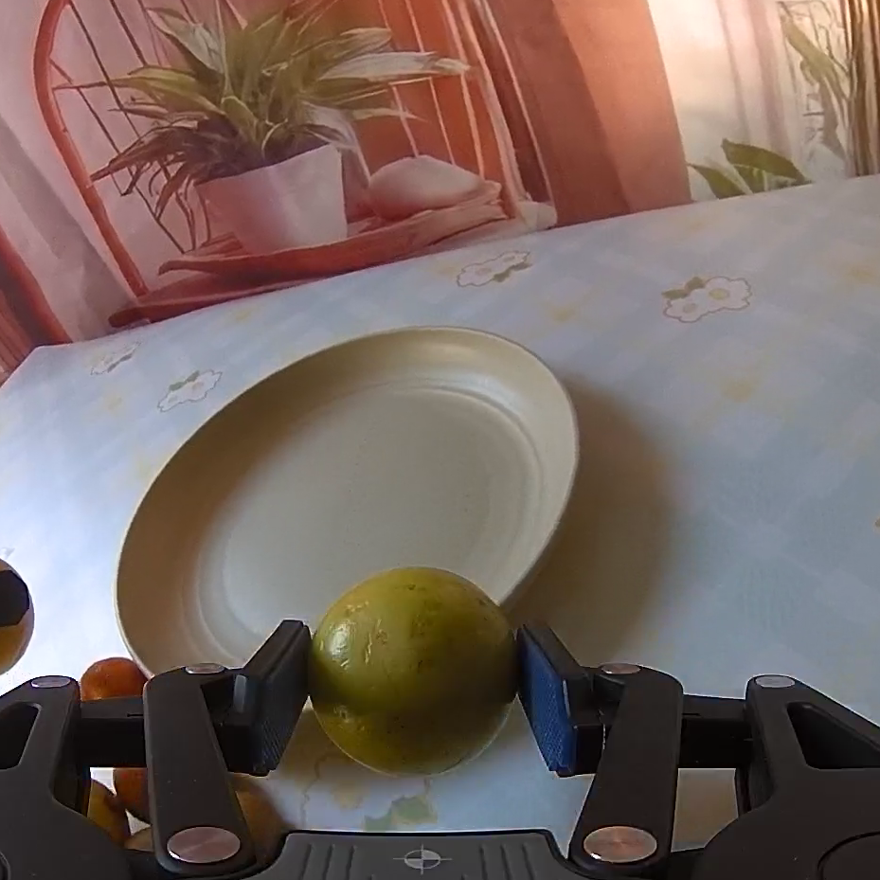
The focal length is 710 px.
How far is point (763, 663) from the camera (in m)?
0.182
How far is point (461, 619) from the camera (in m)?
0.125
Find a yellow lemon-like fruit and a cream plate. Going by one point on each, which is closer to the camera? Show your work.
Yellow lemon-like fruit: at (411, 658), depth ≈ 12.0 cm
Cream plate: at (422, 444), depth ≈ 29.7 cm
Compare the depths: 12.0 < 29.7
Closer to the camera: yellow lemon-like fruit
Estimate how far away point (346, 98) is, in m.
0.478
